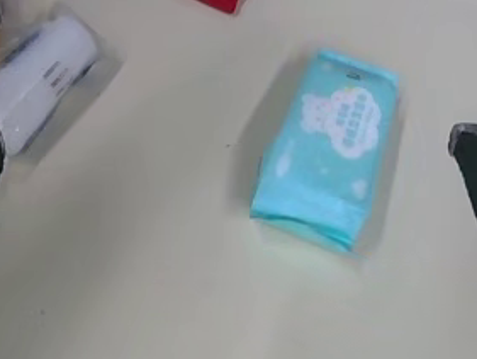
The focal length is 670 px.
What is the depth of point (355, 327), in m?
0.25
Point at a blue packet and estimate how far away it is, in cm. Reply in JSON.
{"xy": [321, 165], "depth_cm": 26.0}
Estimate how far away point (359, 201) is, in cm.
26.1
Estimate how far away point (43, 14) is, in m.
0.33
